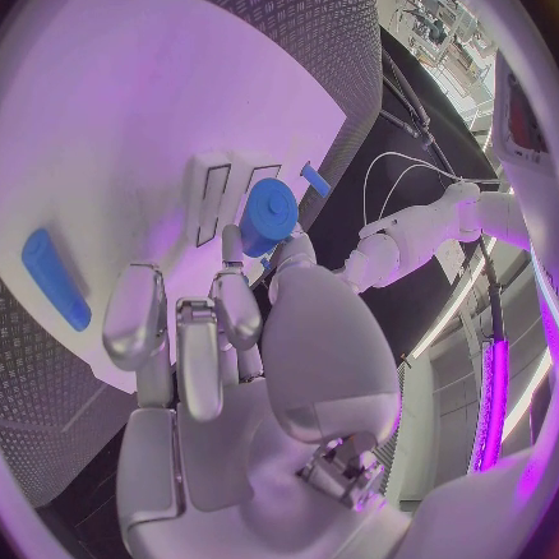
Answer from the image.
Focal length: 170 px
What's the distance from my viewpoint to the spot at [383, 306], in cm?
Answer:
102.1 cm
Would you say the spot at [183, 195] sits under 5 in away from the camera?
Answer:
yes
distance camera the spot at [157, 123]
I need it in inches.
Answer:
2.0 in
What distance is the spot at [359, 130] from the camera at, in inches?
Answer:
14.7 in
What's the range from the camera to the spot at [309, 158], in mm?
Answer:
224 mm
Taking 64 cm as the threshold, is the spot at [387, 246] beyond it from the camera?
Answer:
no
